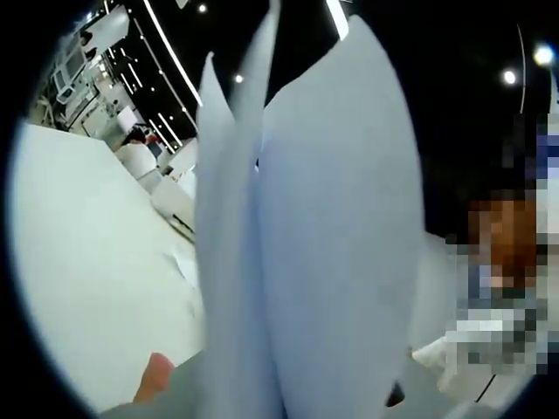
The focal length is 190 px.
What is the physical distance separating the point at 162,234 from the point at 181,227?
0.306 meters

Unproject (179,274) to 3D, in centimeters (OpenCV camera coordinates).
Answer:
(-20.5, 11.4, 27.2)

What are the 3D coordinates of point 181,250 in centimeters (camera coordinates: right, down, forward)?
(-31.1, 11.1, 43.6)

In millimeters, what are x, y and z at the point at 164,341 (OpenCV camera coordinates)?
(-105, 106, 93)

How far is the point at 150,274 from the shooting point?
0.583ft

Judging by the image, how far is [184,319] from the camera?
0.503 ft

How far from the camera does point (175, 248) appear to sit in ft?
1.349

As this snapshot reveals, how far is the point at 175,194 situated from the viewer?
63.0cm

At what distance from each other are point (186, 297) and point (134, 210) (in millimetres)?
296

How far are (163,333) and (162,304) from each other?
0.175ft

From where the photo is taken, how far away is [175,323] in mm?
132

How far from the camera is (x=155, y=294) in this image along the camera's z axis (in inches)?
5.80

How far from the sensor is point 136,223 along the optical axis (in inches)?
10.99

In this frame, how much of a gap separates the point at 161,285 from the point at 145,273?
0.087 feet

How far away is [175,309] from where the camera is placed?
0.517 feet

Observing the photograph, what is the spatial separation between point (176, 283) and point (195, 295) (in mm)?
37

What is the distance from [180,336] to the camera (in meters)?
0.118
